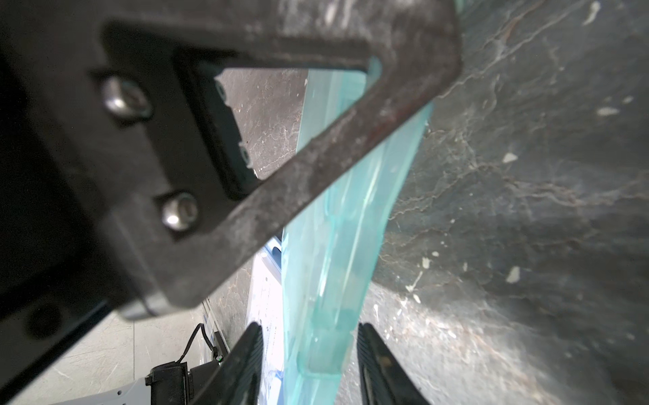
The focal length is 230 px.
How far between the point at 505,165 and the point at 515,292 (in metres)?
0.049

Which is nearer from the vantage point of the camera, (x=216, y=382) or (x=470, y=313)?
(x=216, y=382)

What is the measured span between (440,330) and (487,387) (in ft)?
0.083

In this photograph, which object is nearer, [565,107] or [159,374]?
[565,107]

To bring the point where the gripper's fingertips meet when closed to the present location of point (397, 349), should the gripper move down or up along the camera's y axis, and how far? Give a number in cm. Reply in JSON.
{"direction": "down", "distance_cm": 3.3}

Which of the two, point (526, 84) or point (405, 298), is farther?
point (405, 298)

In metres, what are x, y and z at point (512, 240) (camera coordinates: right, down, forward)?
(0.083, 0.014, 0.093)

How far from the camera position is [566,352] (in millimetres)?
81

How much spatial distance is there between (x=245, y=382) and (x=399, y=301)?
10.4cm

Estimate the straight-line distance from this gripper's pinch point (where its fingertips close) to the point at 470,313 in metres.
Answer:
0.074

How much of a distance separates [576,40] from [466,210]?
0.065m

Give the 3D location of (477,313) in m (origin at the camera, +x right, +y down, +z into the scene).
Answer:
(0.076, 0.047, 0.104)

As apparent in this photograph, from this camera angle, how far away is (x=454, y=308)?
0.112 m

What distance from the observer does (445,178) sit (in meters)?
0.115

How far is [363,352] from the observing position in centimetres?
8.5

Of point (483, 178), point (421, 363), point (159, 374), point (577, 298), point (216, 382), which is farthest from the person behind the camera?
point (159, 374)

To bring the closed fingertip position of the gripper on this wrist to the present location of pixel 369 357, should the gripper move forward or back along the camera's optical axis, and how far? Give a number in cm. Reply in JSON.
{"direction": "back", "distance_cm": 1.9}

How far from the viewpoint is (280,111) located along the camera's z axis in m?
0.268

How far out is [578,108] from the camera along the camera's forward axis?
79mm

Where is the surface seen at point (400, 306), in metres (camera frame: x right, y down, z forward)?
(0.053, 0.058, 0.136)

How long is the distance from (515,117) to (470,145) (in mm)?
18

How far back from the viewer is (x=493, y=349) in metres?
0.099

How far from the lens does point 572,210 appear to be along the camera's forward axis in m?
0.080

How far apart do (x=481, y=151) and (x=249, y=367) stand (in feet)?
0.397

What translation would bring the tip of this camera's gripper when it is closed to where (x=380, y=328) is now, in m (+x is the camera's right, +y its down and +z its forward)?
(0.044, 0.026, 0.054)

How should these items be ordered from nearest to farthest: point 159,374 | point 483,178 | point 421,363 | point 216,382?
point 216,382, point 483,178, point 421,363, point 159,374

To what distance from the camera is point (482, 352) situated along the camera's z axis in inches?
4.02
